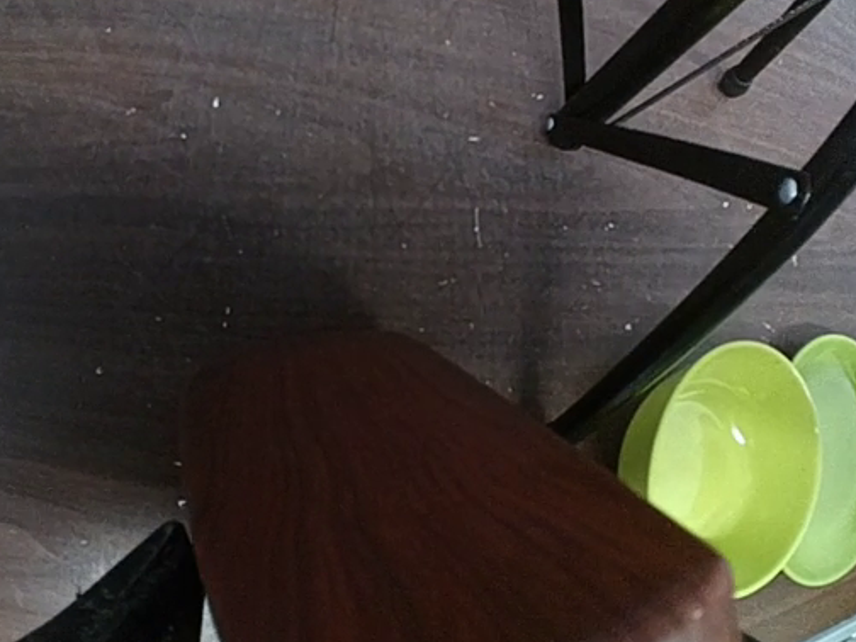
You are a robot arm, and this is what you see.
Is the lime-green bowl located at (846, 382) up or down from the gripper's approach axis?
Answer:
Move the gripper down.
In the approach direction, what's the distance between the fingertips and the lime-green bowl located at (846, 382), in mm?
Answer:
Around 163 mm to go.
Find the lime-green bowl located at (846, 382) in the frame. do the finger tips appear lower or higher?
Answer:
The finger tips are lower in the frame.
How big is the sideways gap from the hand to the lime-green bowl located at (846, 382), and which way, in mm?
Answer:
Should be 294 mm right.
